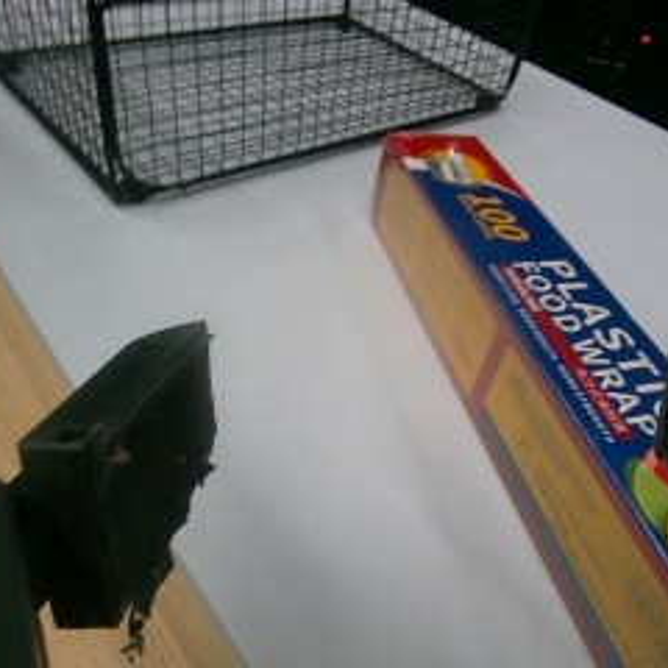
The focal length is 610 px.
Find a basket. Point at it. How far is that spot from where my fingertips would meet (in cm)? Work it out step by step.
Where the fingertips would meet: pixel (422, 368), depth ≈ 11.2 cm
Basket: pixel (282, 101), depth ≈ 41.3 cm
Forward = object depth − fingertip depth = 41.3 − 11.2 = 30.1 cm
Right of the fingertips ≈ -7.2 cm
Down from the fingertips ≈ -16.5 cm
Straight-line distance = √(forward² + right² + down²) = √(30.1² + (-7.2)² + (-16.5)²) = 35.1 cm
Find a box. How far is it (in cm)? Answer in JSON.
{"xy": [555, 360], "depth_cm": 20.0}
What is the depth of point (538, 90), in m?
0.532
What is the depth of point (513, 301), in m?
0.219
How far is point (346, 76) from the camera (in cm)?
47.8
